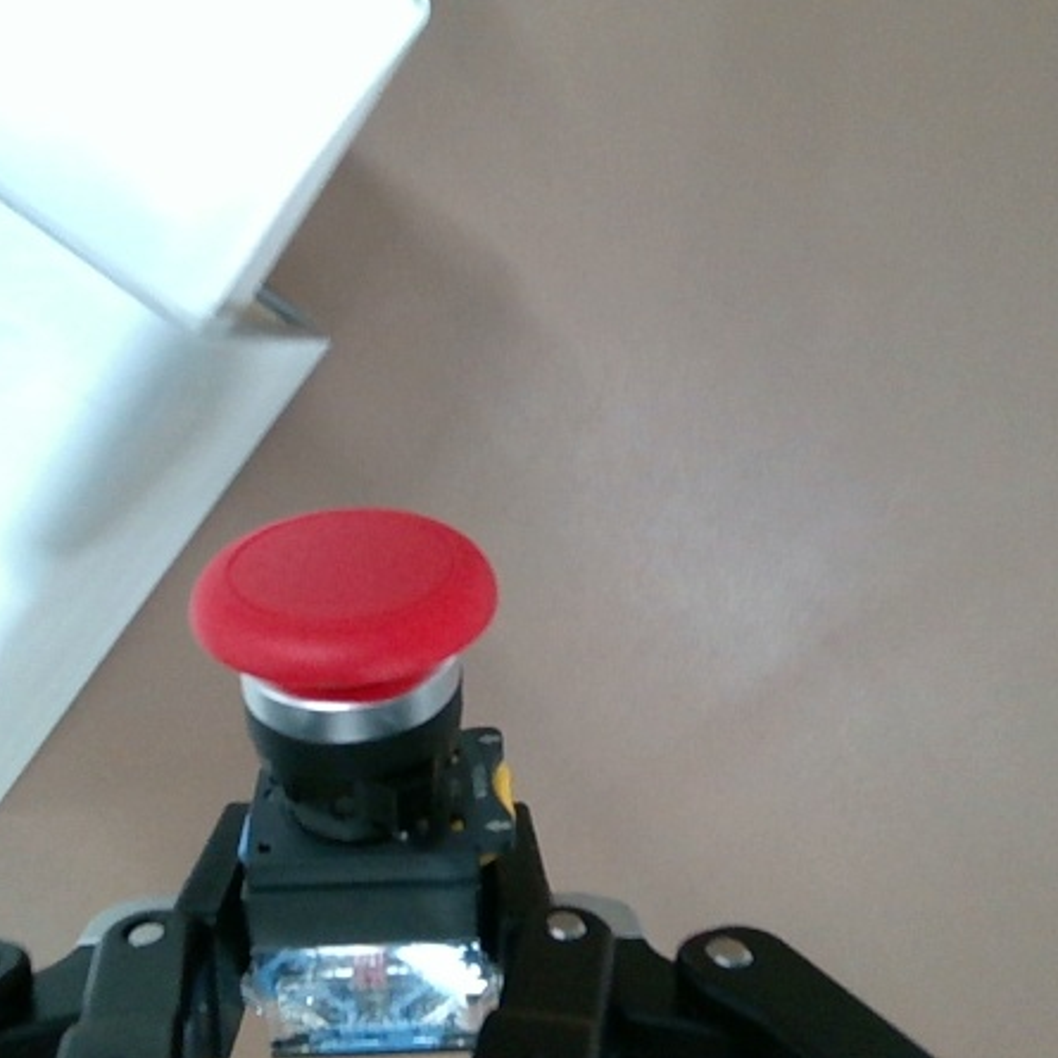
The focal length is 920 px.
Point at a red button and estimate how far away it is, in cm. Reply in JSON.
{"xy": [331, 605], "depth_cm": 11.4}
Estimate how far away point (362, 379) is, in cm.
49.1
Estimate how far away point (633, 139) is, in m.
0.47
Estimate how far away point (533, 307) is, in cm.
48.4
